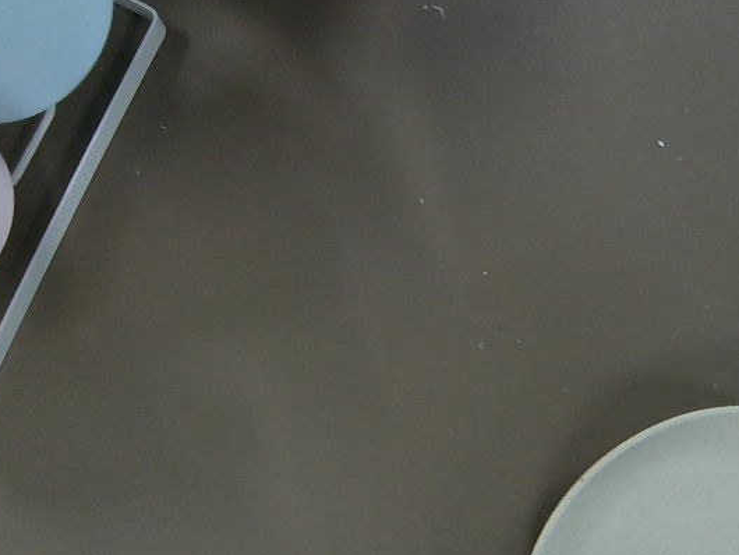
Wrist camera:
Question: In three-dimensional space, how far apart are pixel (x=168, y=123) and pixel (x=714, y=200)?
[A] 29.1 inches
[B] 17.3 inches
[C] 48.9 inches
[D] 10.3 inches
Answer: D

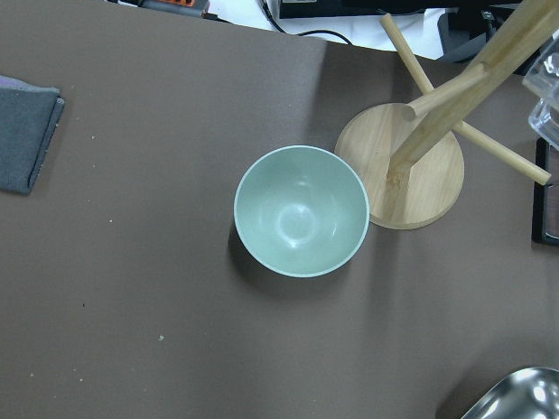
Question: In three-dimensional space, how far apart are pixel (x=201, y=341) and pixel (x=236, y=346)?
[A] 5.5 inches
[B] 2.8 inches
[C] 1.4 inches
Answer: C

